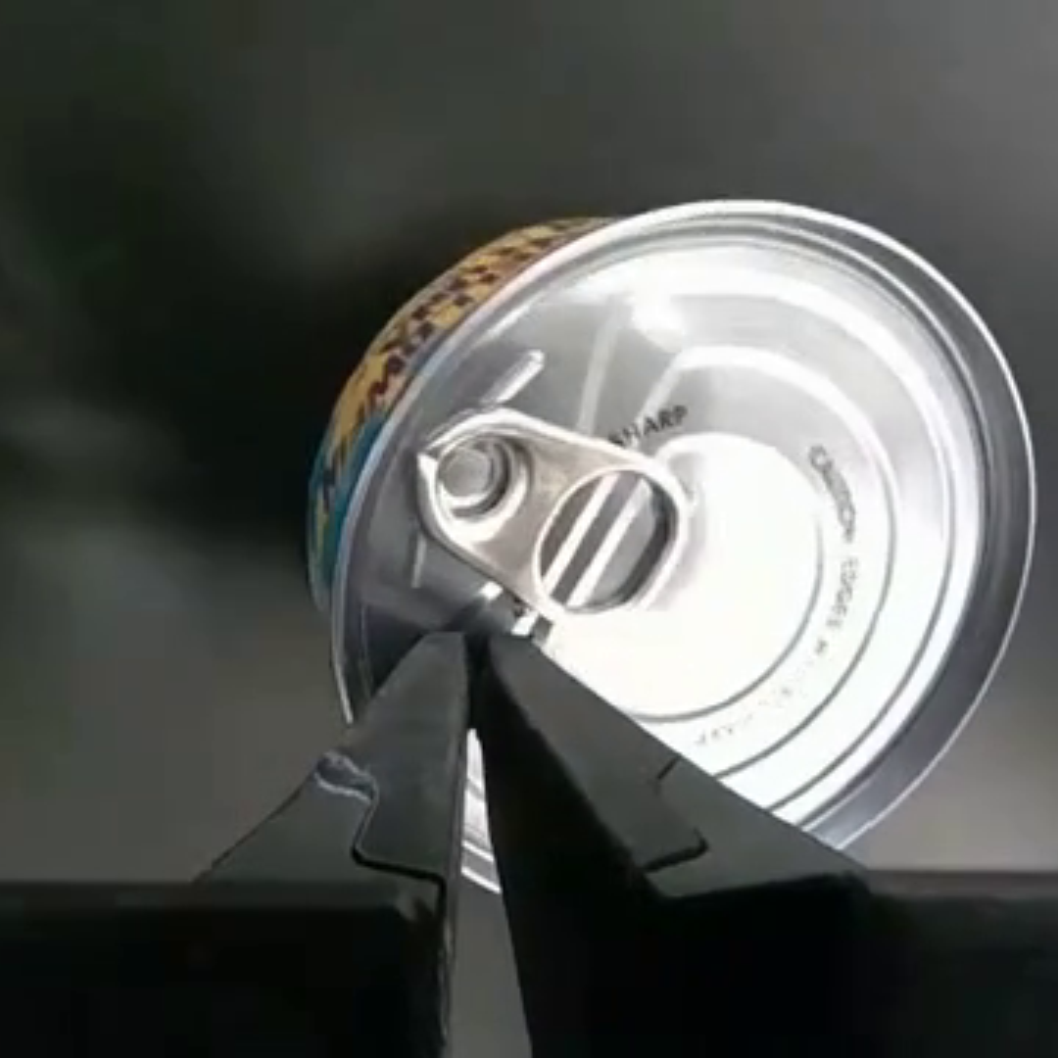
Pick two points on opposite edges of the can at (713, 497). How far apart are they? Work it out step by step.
Real size: about 9.5 cm
Edges: (342, 398), (1024, 580)
Size in pixels = sqrt((1024 - 342)^2 + (580 - 398)^2) = 706 px
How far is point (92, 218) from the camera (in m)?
0.115
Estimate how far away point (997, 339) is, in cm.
14.4
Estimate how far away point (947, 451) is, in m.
0.121
